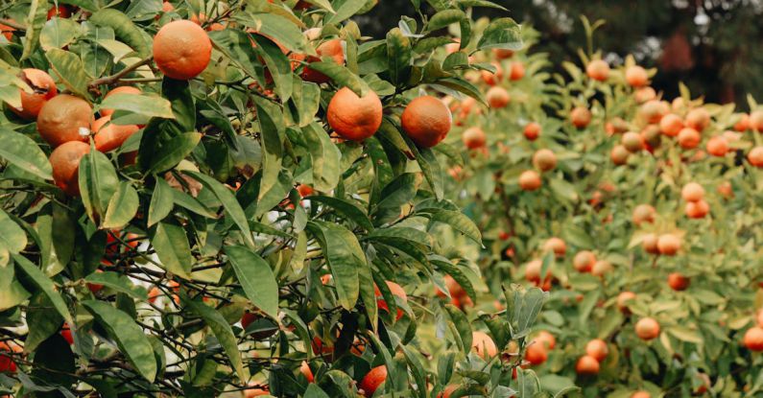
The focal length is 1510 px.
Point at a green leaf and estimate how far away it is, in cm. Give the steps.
Location: (341, 258)
Edge pixels: (325, 222), (354, 305)
Size in pixels = sqrt((354 - 325)**2 + (305 - 222)**2) = 88 px
Real size ~ 9.3 cm
Distance = focal length * real size / size in pixels = 1510 * 9.3 / 88 = 159.6 cm
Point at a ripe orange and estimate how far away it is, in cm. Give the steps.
Location: (181, 50)
Edge pixels: (169, 23), (195, 76)
Size in pixels = sqrt((195 - 169)**2 + (76 - 23)**2) = 59 px
Real size ~ 5.7 cm
Distance = focal length * real size / size in pixels = 1510 * 5.7 / 59 = 145.9 cm
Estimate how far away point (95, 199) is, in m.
1.439
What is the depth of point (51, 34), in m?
1.541
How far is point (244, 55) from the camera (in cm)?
151.3
